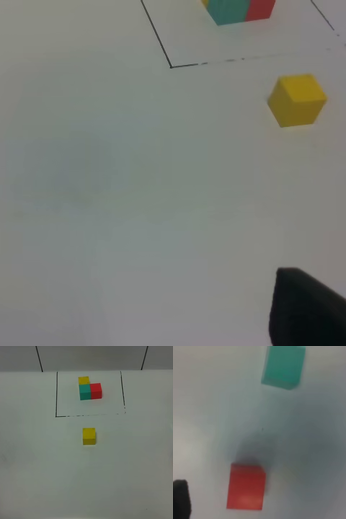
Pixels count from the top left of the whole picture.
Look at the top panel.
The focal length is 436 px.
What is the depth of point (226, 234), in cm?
40.7
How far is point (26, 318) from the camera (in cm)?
35.4
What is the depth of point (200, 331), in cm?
35.4
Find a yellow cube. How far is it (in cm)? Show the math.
Location: (295, 100)
Endpoints: (267, 103), (327, 96)
Apparent span = √((327 - 267)² + (103 - 96)²) = 60 px
Physical span ≈ 6.3 cm
Depth = focal length × physical span / apparent span = 436 × 6.3 / 60 = 45.8 cm
